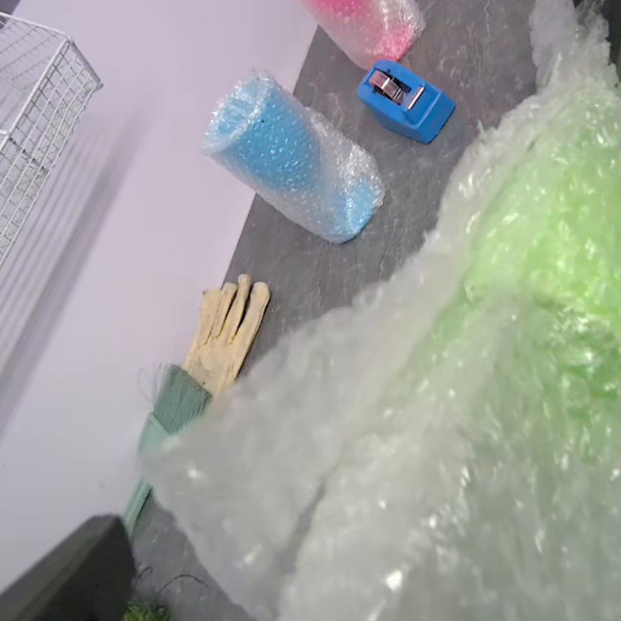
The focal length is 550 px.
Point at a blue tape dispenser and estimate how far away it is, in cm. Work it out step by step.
Pixel: (413, 110)
Edges: (387, 128), (419, 77)
Size in pixels = sqrt((419 - 387)^2 + (128 - 77)^2) = 60 px
True size: about 6.0 cm
Distance = focal length * true size / size in pixels = 550 * 6.0 / 60 = 55.0 cm
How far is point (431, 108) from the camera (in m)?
0.567
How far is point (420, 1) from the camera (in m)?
0.722
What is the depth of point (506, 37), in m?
0.576
